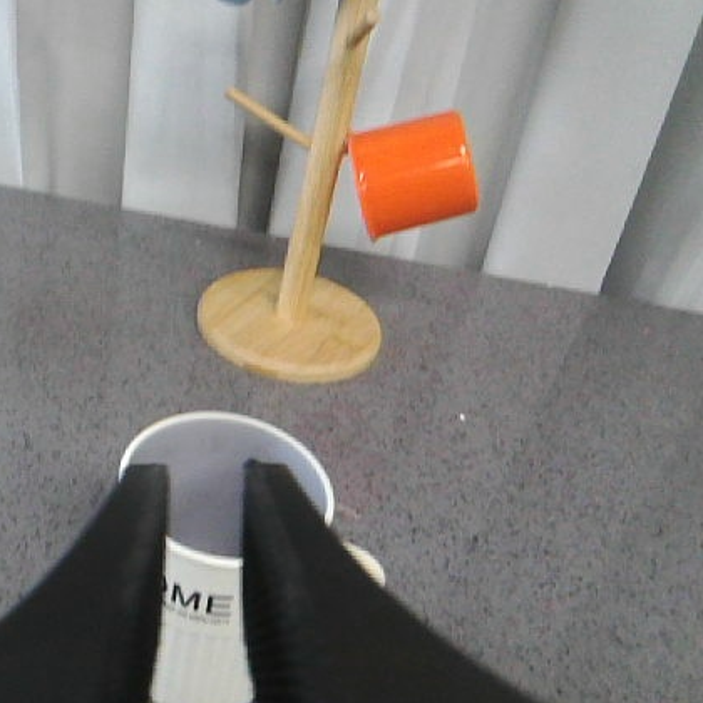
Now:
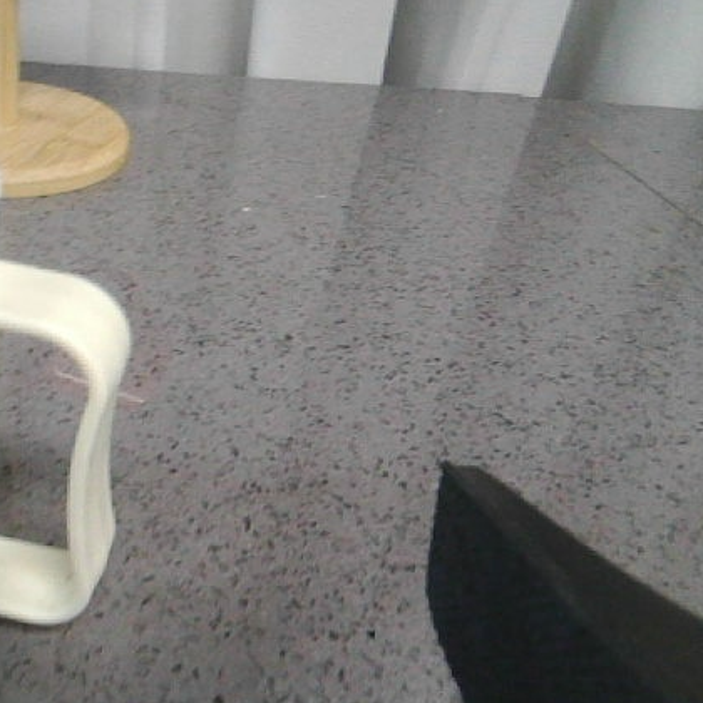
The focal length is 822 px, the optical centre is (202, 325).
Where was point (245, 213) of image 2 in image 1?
[460, 420]
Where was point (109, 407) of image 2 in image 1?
hidden
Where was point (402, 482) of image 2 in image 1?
[531, 666]
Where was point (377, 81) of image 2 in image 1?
[596, 288]
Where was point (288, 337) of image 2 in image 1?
[475, 538]
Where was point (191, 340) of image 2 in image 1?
[408, 528]
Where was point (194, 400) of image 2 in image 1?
[405, 576]
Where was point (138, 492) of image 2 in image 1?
hidden
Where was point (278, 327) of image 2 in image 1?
[470, 528]
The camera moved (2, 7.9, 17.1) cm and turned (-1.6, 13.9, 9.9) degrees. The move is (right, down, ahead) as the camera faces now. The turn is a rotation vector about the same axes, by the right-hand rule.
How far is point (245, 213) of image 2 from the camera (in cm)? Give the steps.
In image 1: (460, 420)
Lens distortion: small
Without the rotation = (460, 420) rotated by (1.6, -13.9, -9.9) degrees = (263, 366)
Disparity in y = 366 - 213 = 153 px
Pixels from centre = 366 - 325 = 41 px
Depth = (focal length * move down - pixels from centre * move ahead) / disparity = (822 * 7.9 - 41 * 17.1) / 153 = (6493.8 - 701.1) / 153 = 5792.7 / 153 = 37.9 cm
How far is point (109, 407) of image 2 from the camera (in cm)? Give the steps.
In image 1: hidden, so can't triangulate
Depth ~ 14.9 cm
